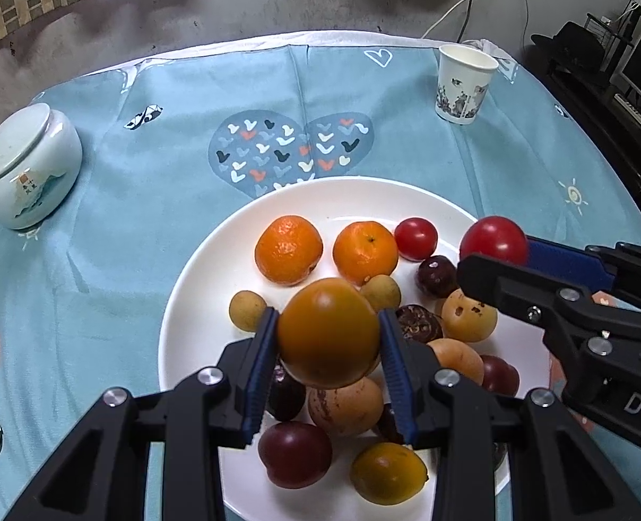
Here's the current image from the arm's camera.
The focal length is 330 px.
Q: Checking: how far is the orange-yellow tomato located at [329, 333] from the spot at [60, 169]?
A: 0.305 metres
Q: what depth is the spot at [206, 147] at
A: 0.297 metres
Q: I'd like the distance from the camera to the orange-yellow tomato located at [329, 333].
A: 0.105 metres
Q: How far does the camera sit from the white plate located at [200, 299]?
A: 0.202 metres
